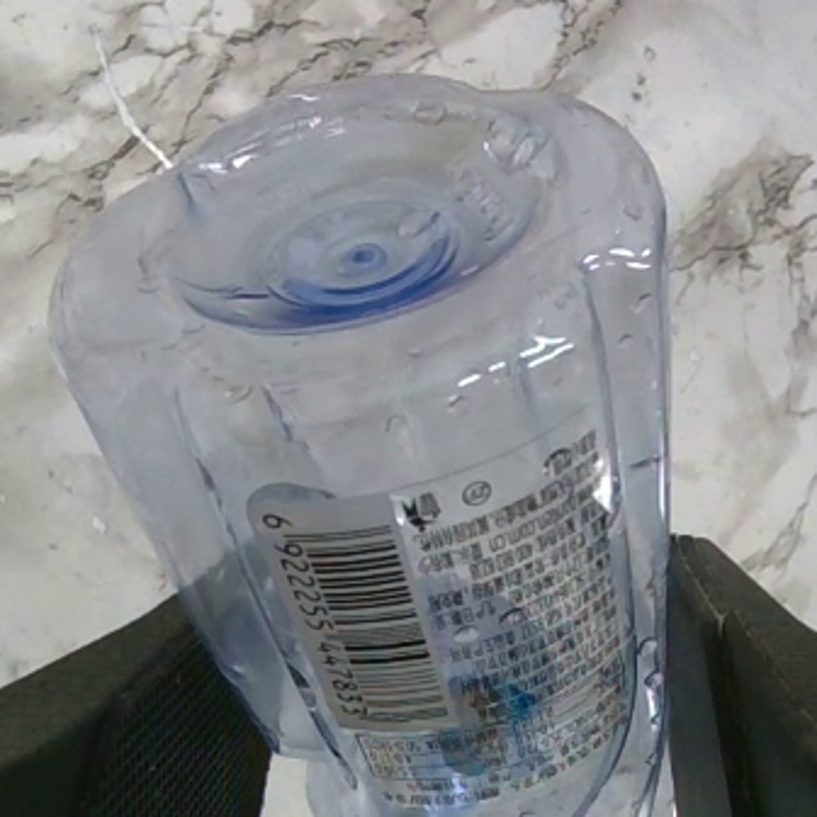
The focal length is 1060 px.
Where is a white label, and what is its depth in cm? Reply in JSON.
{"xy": [448, 577], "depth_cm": 8.4}
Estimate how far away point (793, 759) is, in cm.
8.0
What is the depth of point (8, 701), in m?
0.088
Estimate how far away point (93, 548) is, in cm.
25.9
